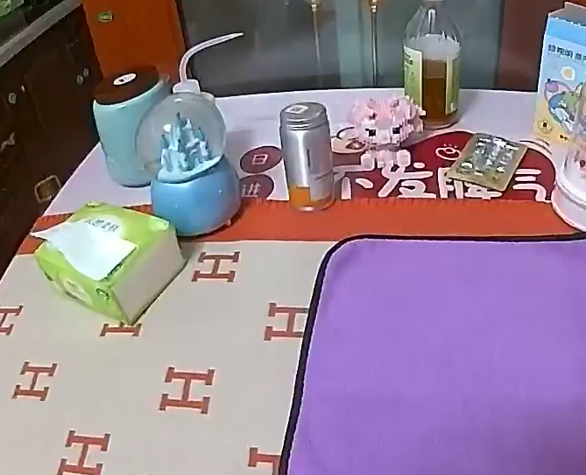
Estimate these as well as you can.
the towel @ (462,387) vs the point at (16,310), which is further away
point at (16,310)

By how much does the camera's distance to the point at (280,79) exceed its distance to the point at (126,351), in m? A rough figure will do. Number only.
0.42

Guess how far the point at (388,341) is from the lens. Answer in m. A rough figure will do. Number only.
0.44

